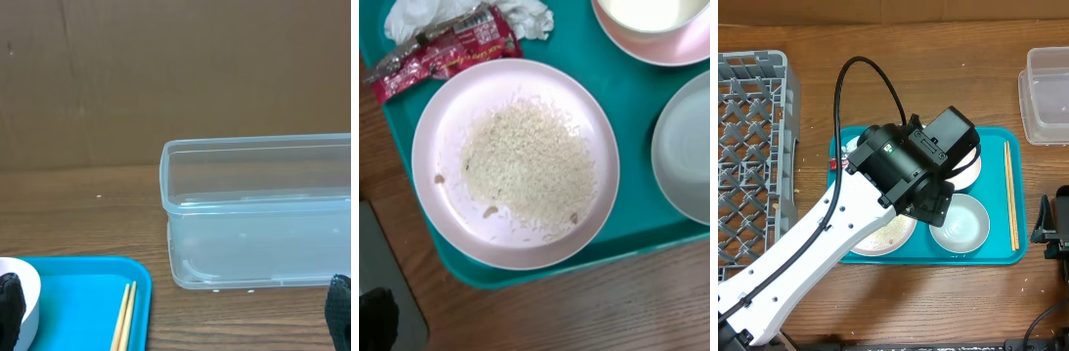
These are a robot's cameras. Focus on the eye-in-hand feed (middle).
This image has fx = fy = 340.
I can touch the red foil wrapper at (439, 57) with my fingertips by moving 3.9 in to the left, 1.8 in up and 8.9 in forward.
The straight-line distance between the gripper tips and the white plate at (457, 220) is 9.9 in.
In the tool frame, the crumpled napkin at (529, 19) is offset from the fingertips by 0.9 in to the left, 3.0 in up and 9.2 in forward.
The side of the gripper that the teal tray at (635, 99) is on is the right.
